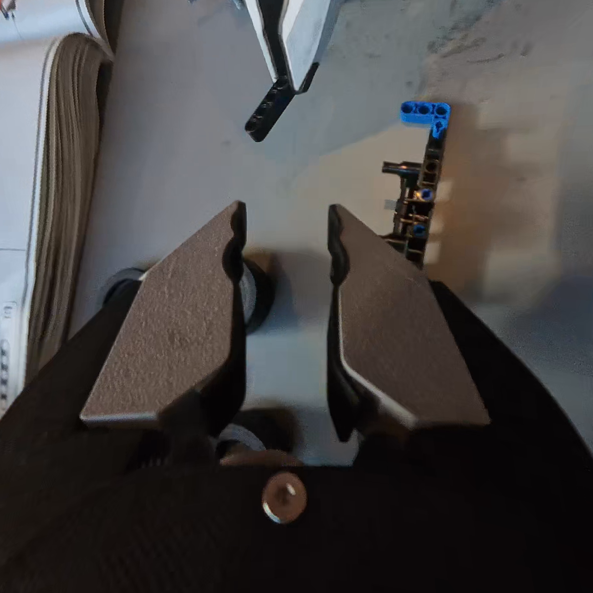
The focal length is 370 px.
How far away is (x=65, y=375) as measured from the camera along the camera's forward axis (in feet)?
0.24

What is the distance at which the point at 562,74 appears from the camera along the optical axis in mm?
160

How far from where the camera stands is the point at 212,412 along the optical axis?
0.07 m

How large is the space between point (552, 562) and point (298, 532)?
0.03m

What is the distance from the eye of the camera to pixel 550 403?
2.78 inches

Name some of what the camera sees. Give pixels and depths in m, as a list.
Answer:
- grey table [182, 135]: 0.212 m
- small black sub-assembly [421, 177]: 0.150 m

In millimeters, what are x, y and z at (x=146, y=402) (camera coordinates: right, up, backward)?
(-27, -18, -69)

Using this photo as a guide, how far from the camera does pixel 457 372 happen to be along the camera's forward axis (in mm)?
75

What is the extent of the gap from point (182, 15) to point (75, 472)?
0.27 metres

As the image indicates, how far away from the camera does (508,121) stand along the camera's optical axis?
0.17m

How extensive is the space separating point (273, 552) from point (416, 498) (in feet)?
0.07

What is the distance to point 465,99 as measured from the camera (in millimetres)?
171

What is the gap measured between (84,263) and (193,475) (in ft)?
0.70

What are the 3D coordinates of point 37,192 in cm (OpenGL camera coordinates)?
(-14.5, 6.0, -19.5)

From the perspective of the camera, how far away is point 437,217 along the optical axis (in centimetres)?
17.4
